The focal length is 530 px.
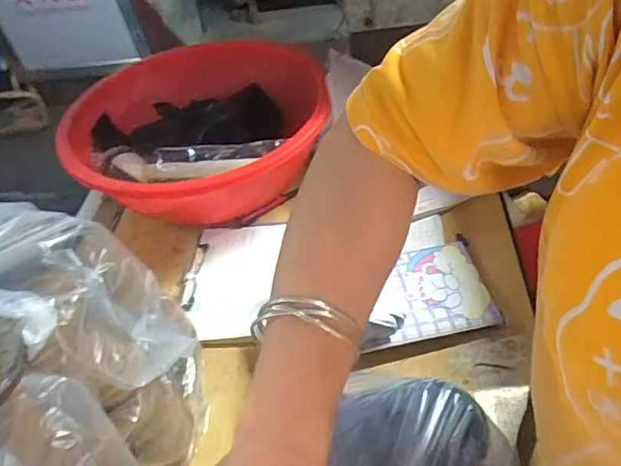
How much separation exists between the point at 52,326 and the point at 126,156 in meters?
0.498

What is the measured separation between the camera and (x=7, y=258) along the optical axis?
1.503 feet

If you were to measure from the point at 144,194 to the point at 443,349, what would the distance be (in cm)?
42.6

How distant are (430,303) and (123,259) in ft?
1.182

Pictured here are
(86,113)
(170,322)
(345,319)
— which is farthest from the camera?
(86,113)

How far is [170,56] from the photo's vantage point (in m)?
0.965

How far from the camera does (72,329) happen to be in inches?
17.12

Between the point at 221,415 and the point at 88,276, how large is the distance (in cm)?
23.9

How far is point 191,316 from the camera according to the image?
71.2 cm

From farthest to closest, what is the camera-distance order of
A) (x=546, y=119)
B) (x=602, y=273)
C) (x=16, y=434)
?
1. (x=16, y=434)
2. (x=546, y=119)
3. (x=602, y=273)

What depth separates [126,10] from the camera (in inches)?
100.11

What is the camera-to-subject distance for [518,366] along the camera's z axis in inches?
23.19

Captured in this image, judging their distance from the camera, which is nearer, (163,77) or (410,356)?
(410,356)

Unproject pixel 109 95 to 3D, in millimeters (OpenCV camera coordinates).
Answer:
(-360, -247, 982)

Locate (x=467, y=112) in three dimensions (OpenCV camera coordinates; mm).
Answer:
(80, -62, 265)

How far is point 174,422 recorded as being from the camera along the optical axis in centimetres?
54.1

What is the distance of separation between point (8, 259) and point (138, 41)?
8.168 feet

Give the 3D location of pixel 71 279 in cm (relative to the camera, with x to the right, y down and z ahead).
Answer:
(-19.5, 3.8, 45.0)

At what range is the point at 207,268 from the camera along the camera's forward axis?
77.2 cm

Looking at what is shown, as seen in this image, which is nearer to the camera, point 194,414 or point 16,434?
point 16,434

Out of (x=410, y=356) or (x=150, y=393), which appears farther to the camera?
(x=410, y=356)

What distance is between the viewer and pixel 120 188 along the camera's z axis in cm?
70.9

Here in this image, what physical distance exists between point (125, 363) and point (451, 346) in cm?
36.0
